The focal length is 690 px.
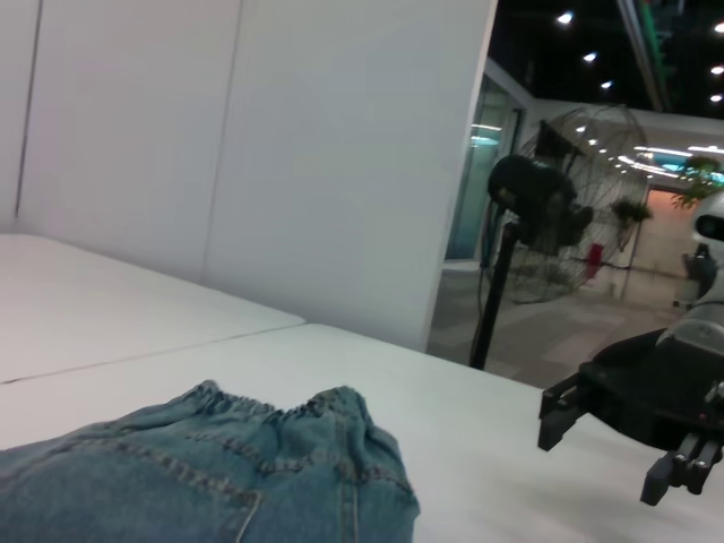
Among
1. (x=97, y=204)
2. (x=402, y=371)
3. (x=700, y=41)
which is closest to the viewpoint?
(x=402, y=371)

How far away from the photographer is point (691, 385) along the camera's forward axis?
1.411ft

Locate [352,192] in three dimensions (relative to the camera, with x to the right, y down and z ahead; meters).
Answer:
(-0.004, -0.120, 1.011)

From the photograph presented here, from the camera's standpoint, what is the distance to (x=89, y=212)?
3.970ft

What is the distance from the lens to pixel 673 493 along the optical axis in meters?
0.579

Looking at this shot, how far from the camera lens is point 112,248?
119.6cm

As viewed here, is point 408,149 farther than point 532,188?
No

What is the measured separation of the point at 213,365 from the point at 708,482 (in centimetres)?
47.0

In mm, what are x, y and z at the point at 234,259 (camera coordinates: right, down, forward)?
(-192, -24, 1101)

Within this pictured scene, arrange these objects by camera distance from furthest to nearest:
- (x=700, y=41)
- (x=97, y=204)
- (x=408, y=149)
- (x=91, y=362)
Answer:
(x=700, y=41) → (x=97, y=204) → (x=408, y=149) → (x=91, y=362)

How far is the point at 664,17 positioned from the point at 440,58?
5.350 metres

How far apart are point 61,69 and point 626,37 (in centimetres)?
543.9

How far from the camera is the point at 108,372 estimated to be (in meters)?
0.617

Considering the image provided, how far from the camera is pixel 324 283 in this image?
1040 mm

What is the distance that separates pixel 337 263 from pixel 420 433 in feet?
1.504

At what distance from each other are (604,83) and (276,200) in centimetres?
573.8

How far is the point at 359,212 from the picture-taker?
3.310 ft

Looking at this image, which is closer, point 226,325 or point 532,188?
point 226,325

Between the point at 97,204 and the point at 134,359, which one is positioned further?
the point at 97,204

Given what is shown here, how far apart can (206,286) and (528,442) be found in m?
0.647

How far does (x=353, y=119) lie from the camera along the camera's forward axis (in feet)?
3.287

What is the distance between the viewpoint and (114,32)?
3.814ft

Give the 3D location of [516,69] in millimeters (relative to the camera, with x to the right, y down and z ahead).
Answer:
(1336, -1700, 5741)
